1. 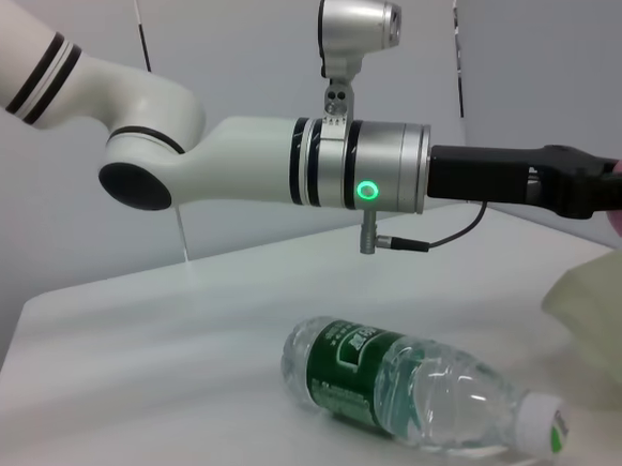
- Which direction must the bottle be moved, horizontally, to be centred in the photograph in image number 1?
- Left.
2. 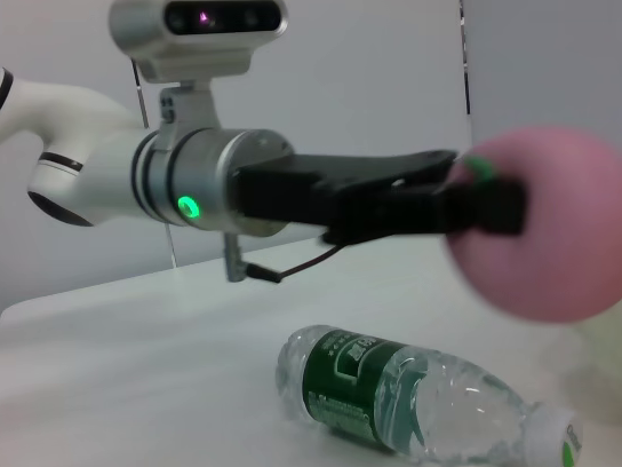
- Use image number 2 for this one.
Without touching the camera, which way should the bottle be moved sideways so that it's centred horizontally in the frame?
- Left.
